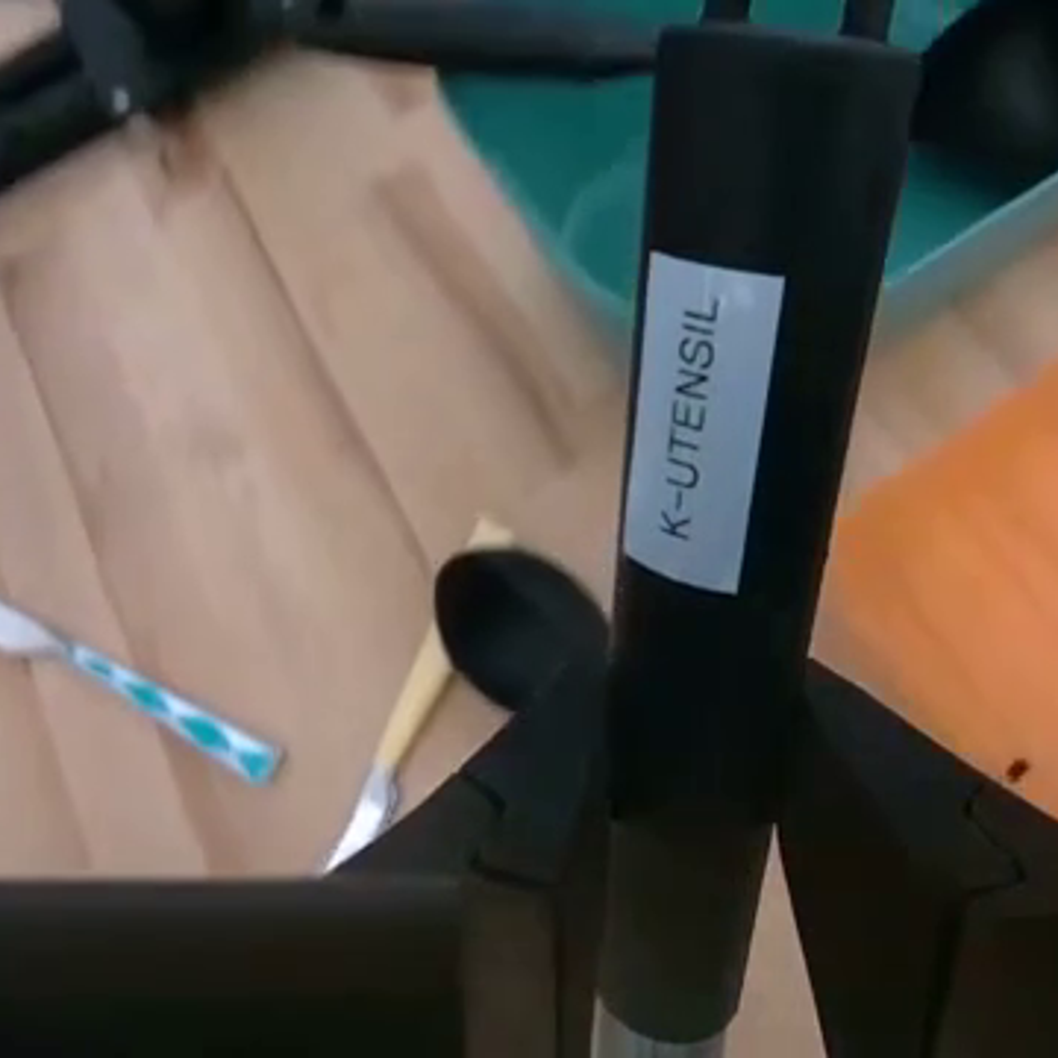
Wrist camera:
In the real world, the longest dimension of the white label reading K-UTENSIL @ column 715, row 307 is about 1.1 inches.
Width-wise, the white label reading K-UTENSIL @ column 715, row 307 comes in at 0.4 inches.
The camera is separated from the white label reading K-UTENSIL @ column 715, row 307 by 3.0 inches.
